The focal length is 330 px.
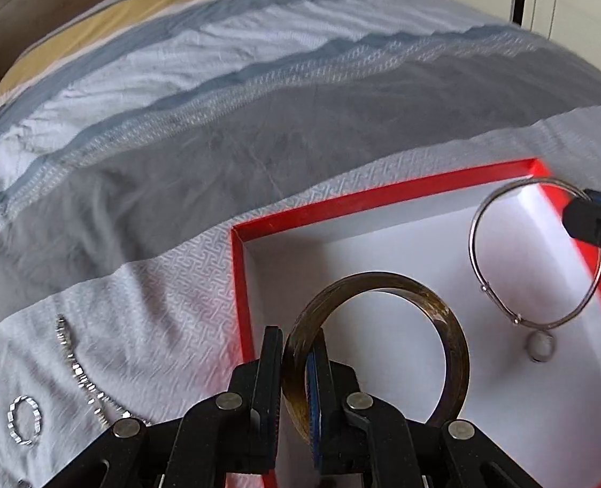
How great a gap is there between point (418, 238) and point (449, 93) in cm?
19.6

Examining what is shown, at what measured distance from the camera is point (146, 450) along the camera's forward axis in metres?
0.06

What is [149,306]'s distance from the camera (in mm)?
198

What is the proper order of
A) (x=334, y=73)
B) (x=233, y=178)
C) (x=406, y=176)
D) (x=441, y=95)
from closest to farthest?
(x=406, y=176)
(x=233, y=178)
(x=441, y=95)
(x=334, y=73)

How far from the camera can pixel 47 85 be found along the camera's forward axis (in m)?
0.63

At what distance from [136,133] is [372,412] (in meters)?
0.36

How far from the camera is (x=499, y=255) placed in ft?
0.61

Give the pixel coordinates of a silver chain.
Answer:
(75, 364)

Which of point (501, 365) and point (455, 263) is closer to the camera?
point (501, 365)

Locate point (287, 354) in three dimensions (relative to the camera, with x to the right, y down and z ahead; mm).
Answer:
(-4, 37, 106)

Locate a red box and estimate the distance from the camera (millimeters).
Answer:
(372,199), 184 millimeters

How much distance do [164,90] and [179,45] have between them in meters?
0.20

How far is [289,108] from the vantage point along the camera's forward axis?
1.003ft

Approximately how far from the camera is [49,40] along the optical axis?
2.528 feet

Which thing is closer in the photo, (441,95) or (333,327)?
(333,327)

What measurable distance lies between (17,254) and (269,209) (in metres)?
0.27

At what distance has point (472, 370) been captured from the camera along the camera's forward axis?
0.502 feet

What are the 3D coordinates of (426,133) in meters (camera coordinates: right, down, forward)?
(0.108, -0.094, 0.257)

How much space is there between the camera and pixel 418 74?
0.32 m

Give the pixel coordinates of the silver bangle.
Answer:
[479, 230]

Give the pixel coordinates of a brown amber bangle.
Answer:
(452, 332)
